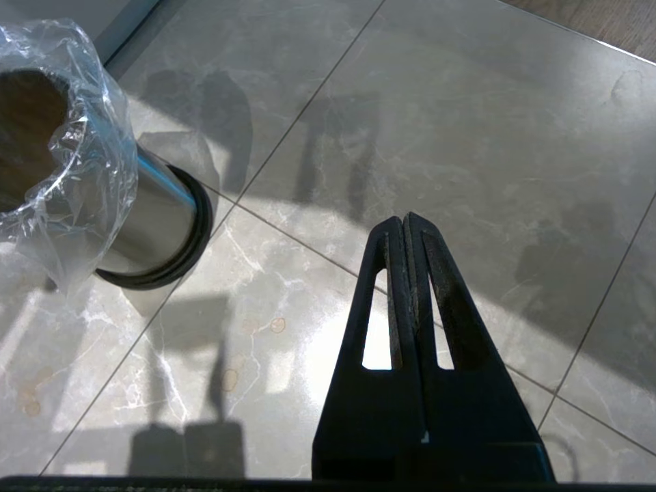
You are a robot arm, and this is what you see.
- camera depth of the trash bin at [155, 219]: 65.5 cm
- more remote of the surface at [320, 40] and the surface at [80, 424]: the surface at [320, 40]
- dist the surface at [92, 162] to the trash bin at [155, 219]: 15.6 cm
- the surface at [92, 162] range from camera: 50.9 cm
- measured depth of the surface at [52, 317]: 77.4 cm
